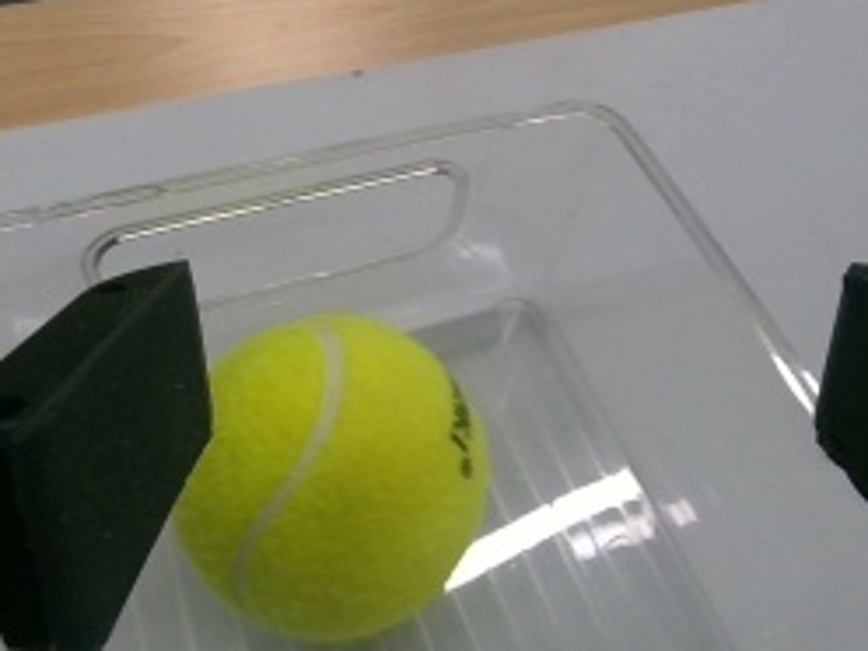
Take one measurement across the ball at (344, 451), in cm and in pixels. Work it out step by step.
Physical span ≈ 6.3 cm
Edge pixels: (298, 634), (378, 322)
Apparent span = √((378 − 298)² + (634 − 322)²) = 322 px
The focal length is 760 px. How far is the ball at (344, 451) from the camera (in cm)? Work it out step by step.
Distance from the camera = focal length × physical span / apparent span = 760 × 6.3 / 322 = 14.9 cm
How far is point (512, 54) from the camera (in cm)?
30.3
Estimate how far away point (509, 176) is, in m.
0.264
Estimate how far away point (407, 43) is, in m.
0.337
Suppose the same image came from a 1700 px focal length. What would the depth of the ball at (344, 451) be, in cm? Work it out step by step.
Distance from the camera = focal length × physical span / apparent span = 1700 × 6.3 / 322 = 33.3 cm
